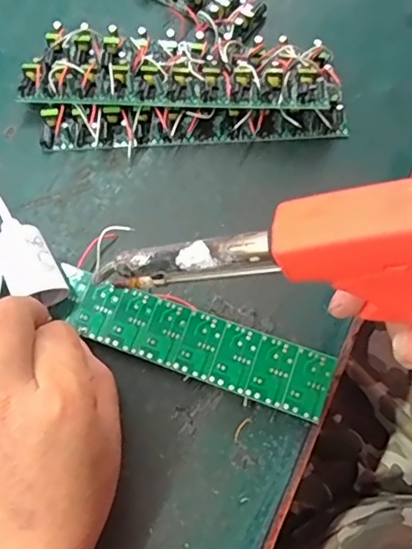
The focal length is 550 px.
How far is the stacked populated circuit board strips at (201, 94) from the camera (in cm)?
37.1
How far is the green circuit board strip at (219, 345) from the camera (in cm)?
30.9
